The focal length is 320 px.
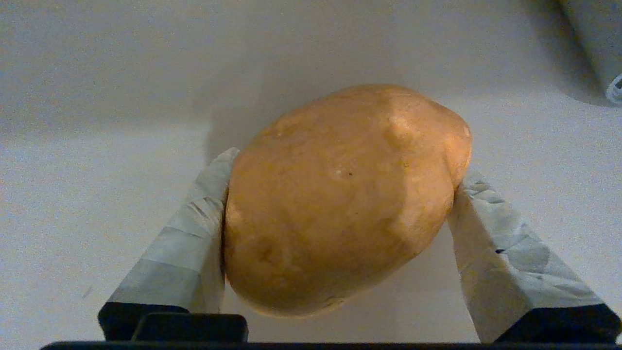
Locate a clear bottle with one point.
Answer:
(602,48)

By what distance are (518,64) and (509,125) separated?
40 millimetres

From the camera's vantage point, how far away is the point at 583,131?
17.7 cm

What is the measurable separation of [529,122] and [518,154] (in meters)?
0.022

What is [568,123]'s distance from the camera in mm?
178

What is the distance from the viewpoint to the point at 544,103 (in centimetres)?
18.2

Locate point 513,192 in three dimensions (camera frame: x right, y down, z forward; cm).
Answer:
(10.5, 0.6, 16.5)

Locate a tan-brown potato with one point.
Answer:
(340, 204)

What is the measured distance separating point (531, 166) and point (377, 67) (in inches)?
3.96

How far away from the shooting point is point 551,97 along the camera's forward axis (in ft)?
0.599

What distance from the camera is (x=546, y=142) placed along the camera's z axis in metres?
0.175

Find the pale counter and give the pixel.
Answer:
(97, 146)

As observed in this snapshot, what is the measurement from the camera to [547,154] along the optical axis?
173 mm

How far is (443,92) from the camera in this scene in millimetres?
185

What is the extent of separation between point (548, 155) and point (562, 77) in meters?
0.052

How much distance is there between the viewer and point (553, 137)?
0.176m

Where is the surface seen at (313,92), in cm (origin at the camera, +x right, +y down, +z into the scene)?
(0.1, -5.1, 18.5)
